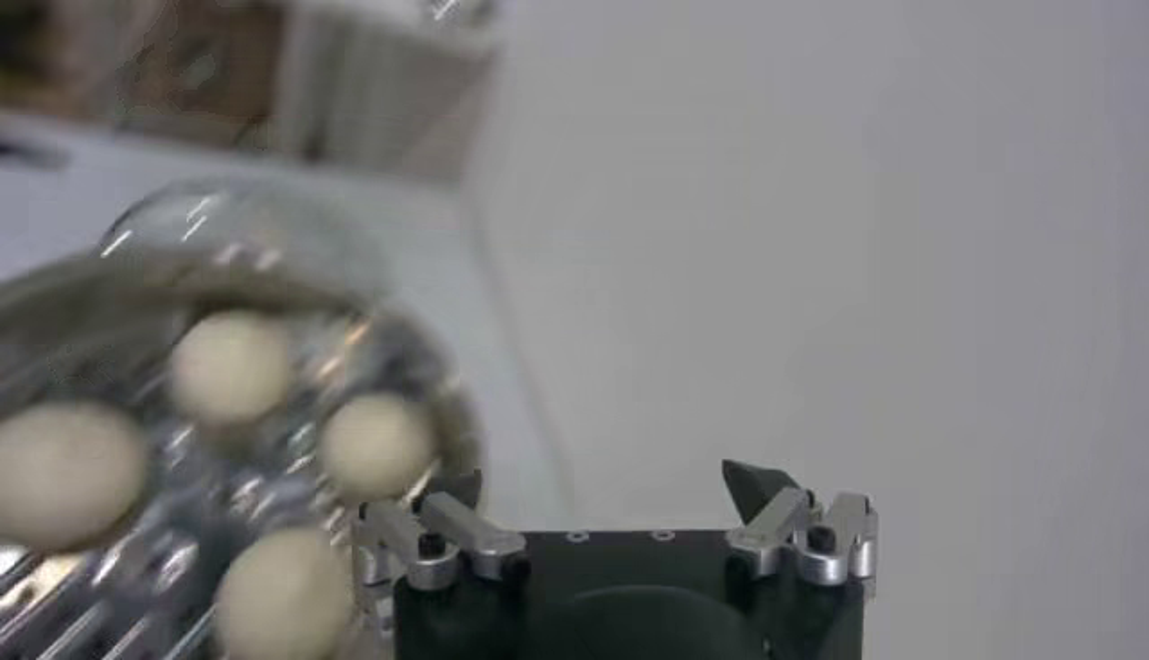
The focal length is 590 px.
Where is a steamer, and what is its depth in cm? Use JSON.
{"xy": [110, 289], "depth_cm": 36.7}
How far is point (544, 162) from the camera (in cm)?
73.6
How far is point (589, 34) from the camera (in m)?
0.664
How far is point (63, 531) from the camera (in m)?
0.313
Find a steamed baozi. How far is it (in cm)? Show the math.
Location: (230, 364)
Opposite edges: (231, 311), (231, 424)
Apparent size = 424 - 311 = 113 px
True size ≈ 8.0 cm
Distance from the camera = focal length * true size / apparent size = 590 * 8.0 / 113 = 41.8 cm
